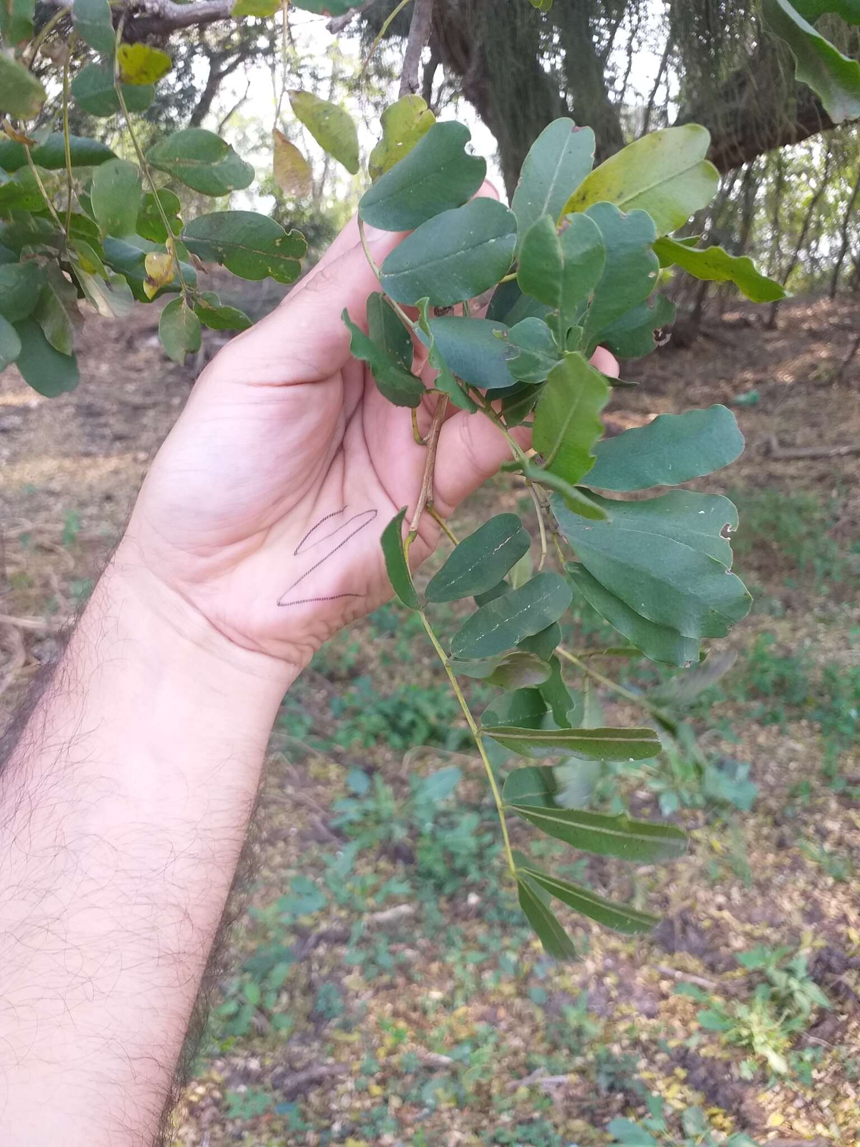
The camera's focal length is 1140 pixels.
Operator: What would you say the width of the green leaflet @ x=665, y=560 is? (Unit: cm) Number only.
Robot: 3.8
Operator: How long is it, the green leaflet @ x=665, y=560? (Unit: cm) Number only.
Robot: 6.4
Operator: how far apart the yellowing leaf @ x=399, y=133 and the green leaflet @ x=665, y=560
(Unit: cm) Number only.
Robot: 17.0
